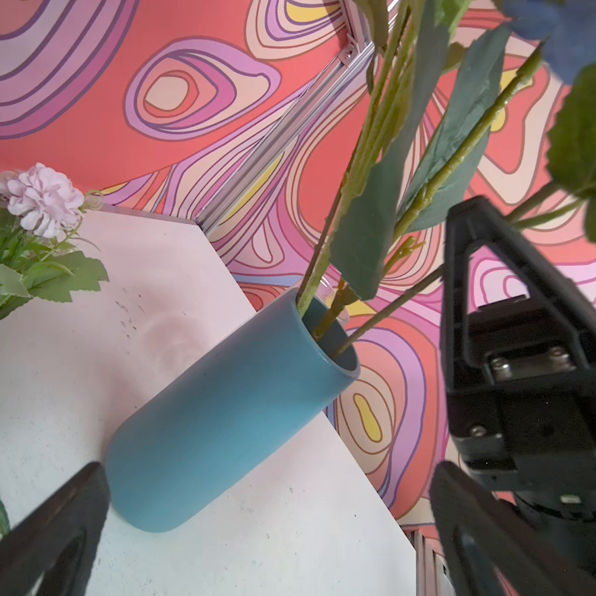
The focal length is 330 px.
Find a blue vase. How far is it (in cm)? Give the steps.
Pixel: (267, 379)
Edges: (188, 369), (263, 459)
Apparent size = √((263 − 188)² + (459 − 369)²) = 117 px
Physical size ≈ 8.1 cm
Depth = focal length × physical size / apparent size = 330 × 8.1 / 117 = 22.8 cm
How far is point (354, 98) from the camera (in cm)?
63.0
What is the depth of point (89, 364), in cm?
32.7
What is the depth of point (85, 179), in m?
0.477
